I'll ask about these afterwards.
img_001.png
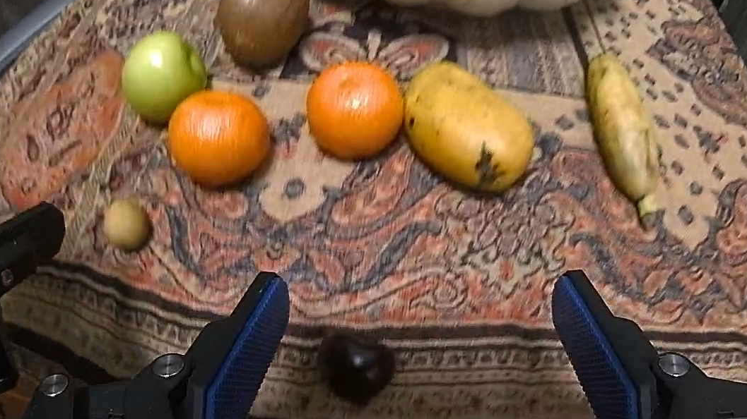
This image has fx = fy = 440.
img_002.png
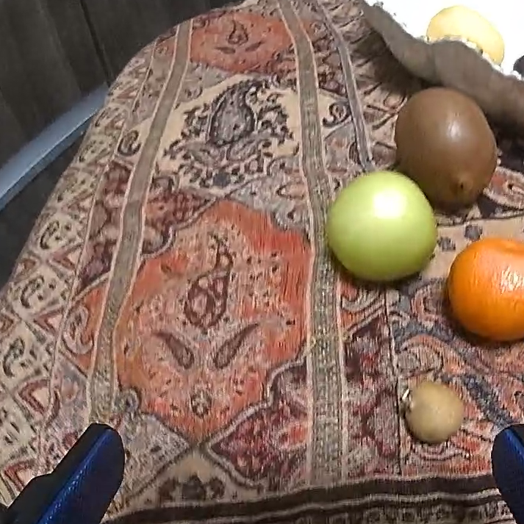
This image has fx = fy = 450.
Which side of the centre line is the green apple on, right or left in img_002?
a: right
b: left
a
